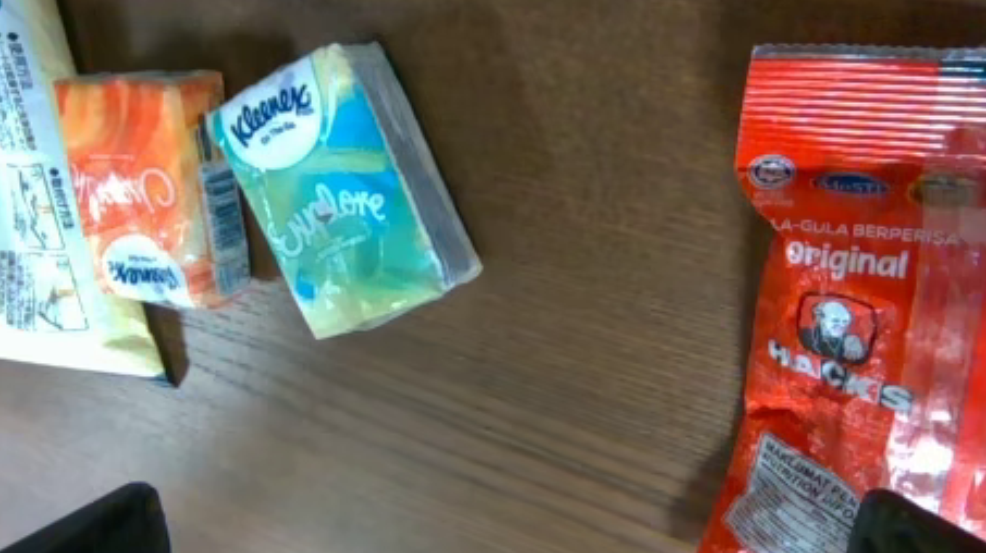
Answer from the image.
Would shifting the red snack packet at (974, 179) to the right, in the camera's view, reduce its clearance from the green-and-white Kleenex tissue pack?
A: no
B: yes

A

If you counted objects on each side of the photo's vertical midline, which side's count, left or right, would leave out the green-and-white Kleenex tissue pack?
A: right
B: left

A

